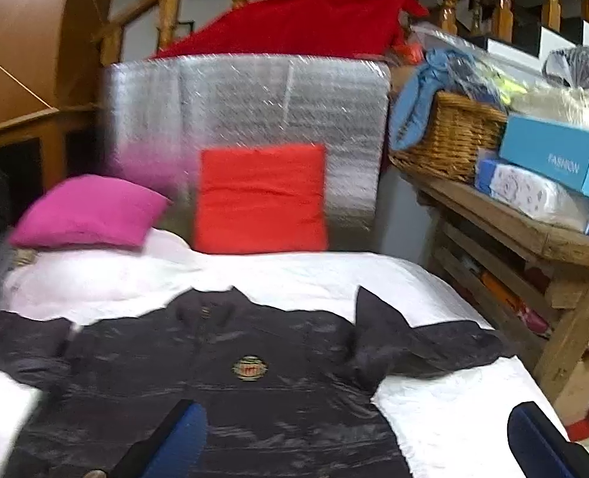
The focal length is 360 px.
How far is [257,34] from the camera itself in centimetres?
105.3

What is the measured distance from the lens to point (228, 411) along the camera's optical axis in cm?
42.8

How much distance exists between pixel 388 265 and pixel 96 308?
2.409 feet

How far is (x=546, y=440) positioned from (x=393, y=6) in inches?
50.54

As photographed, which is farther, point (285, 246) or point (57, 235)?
point (285, 246)

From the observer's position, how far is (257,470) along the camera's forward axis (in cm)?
34.0

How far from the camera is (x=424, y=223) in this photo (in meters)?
1.310

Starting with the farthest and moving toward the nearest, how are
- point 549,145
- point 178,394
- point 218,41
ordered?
1. point 218,41
2. point 549,145
3. point 178,394

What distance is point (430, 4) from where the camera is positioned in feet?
3.881

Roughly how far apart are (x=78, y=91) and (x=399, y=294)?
1202 mm

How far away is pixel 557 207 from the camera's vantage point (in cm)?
50.4

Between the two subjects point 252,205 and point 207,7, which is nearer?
point 252,205

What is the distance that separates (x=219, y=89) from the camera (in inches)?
43.50

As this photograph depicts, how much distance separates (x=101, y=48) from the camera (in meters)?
1.076

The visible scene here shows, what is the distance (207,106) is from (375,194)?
646 mm

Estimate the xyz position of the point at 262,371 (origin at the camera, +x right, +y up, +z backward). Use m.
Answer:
(-0.050, -0.193, -0.508)

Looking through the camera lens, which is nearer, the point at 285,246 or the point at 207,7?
the point at 285,246

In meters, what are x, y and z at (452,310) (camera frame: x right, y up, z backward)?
(0.343, -0.152, -0.729)

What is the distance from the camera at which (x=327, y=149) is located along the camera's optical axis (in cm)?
118.7

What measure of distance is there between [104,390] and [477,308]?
106.5 centimetres

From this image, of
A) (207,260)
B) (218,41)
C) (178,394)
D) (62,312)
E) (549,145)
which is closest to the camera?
(178,394)

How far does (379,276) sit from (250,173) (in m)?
0.523

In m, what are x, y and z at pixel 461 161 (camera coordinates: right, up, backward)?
(0.384, 0.196, -0.781)
